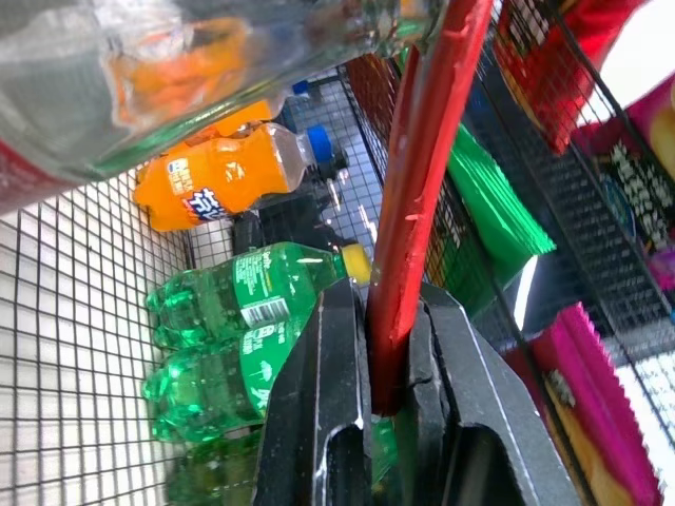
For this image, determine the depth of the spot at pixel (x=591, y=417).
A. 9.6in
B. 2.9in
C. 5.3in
C
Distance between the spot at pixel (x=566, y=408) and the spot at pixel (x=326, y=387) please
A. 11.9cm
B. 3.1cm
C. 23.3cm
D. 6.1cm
A
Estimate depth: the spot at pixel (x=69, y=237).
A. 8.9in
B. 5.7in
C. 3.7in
A
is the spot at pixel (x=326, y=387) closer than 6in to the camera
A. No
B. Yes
B
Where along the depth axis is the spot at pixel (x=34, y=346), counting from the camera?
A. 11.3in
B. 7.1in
B
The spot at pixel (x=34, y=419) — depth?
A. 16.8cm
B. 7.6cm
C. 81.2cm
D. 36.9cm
A
